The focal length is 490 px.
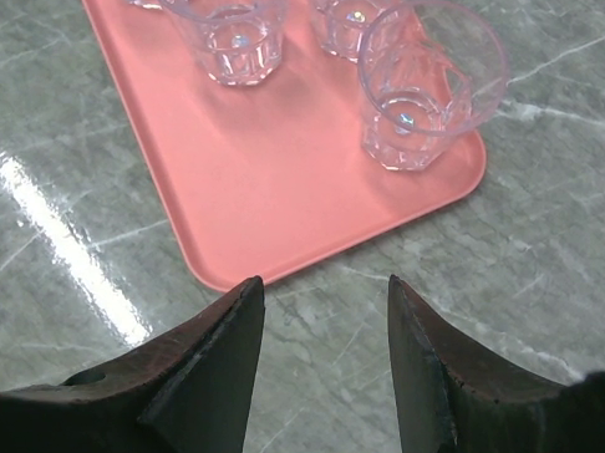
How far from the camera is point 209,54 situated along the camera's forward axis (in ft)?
1.112

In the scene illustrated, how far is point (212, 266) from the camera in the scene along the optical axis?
0.332m

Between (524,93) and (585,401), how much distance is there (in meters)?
0.377

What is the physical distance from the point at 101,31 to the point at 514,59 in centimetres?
31.0

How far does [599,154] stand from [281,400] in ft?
0.955

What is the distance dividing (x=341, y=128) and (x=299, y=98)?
0.038 meters

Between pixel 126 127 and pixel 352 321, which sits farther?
pixel 126 127

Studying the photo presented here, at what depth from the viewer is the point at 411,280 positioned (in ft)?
1.091

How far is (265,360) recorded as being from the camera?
32.3 cm

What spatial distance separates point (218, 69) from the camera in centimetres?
35.0

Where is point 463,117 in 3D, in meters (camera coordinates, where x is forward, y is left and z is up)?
(0.313, -0.105, 0.071)

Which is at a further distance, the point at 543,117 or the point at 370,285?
the point at 543,117

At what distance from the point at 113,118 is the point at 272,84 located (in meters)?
0.115

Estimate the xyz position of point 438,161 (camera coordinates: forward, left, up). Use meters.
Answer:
(0.347, -0.098, 0.047)

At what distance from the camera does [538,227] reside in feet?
1.113

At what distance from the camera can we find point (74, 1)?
0.379 metres

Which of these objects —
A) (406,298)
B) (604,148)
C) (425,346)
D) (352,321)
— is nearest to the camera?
(425,346)

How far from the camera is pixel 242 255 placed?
333 mm

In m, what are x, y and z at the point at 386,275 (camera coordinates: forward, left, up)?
(0.333, -0.058, -0.034)

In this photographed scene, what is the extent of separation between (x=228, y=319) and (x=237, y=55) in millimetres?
273

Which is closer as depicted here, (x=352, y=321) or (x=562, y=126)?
(x=352, y=321)

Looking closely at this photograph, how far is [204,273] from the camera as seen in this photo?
1.076 ft

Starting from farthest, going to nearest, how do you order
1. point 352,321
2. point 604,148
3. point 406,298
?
point 604,148 → point 352,321 → point 406,298
